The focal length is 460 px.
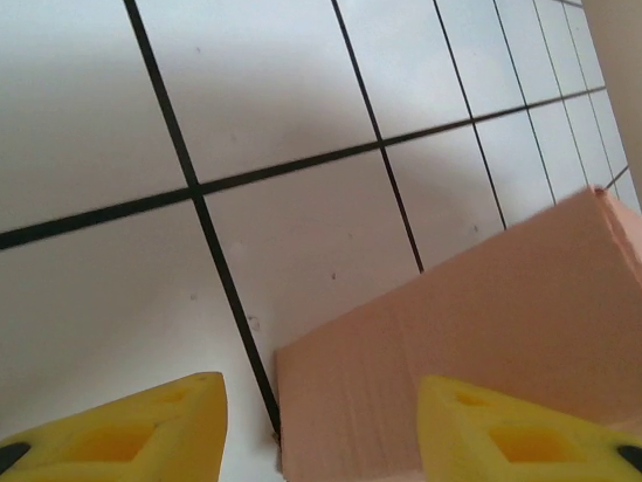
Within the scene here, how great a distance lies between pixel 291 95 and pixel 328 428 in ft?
0.383

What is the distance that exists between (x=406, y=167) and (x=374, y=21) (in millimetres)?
74

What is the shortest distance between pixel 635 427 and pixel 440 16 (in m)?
0.258

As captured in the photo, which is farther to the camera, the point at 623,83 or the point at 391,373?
the point at 623,83

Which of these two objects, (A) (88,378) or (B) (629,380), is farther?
(A) (88,378)

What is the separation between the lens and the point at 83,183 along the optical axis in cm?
11.6

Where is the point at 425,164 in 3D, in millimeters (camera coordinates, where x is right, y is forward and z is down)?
(52, 232, -39)

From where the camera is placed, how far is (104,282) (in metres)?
0.115

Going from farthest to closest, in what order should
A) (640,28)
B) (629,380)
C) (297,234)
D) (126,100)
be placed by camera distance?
(640,28)
(297,234)
(126,100)
(629,380)

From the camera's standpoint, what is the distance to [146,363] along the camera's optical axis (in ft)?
0.393

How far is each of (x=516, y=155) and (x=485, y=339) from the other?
0.837ft

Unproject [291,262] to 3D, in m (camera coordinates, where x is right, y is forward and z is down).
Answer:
(-0.010, 0.160, 0.007)

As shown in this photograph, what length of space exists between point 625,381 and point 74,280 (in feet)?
0.380

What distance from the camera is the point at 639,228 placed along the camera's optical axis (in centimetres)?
9.5

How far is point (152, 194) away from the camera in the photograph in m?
0.128

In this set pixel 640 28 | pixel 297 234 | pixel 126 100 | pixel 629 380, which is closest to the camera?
pixel 629 380

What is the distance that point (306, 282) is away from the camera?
164 millimetres

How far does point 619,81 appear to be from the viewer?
580 mm

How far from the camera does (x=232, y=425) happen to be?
134 mm

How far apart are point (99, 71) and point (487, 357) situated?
0.121 metres

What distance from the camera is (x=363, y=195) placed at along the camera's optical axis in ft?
0.634

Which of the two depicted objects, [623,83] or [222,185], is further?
[623,83]

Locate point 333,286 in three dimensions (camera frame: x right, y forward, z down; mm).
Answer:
(5, 173, 17)
